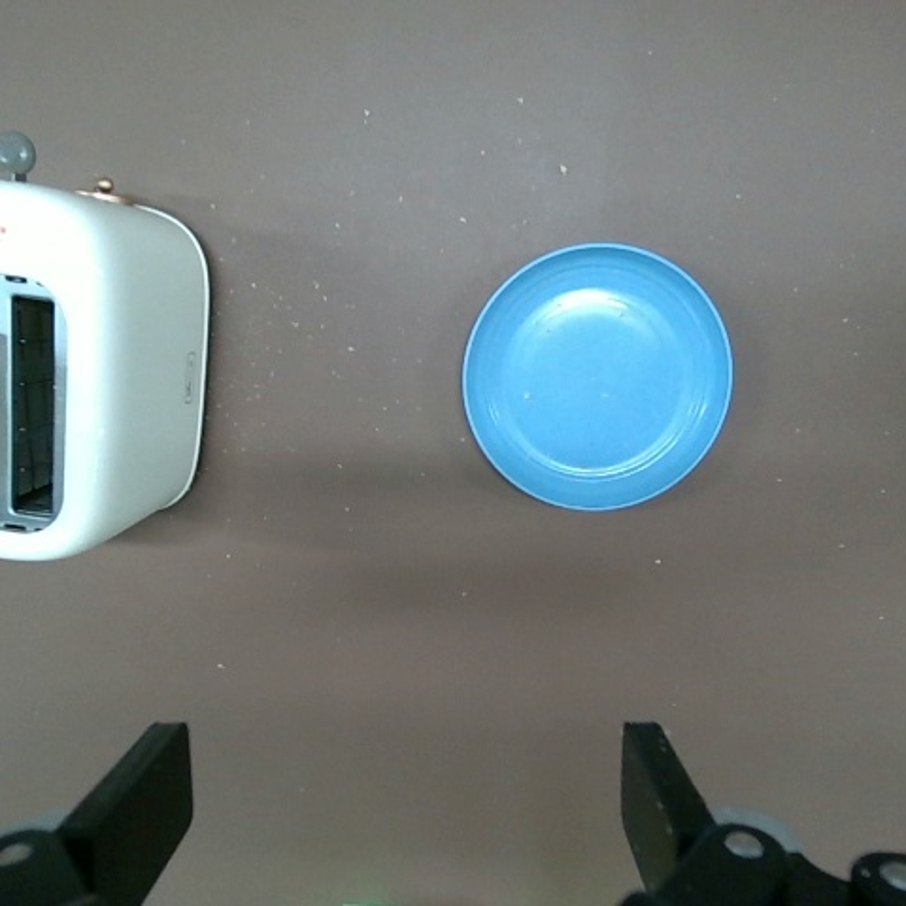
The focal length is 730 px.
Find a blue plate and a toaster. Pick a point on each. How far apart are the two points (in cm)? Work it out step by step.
Blue plate: at (597, 372), depth ≈ 55.7 cm
Toaster: at (85, 284), depth ≈ 40.7 cm
Gap across the image ≈ 31.6 cm
Depth gap = 55.7 - 40.7 = 15.0 cm
Distance = sqrt(gap across the image^2 + depth gap^2) = sqrt(31.6^2 + 15.0^2) = 35.0 cm
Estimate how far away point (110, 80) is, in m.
0.533
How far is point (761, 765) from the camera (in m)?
0.629
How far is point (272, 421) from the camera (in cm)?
58.2
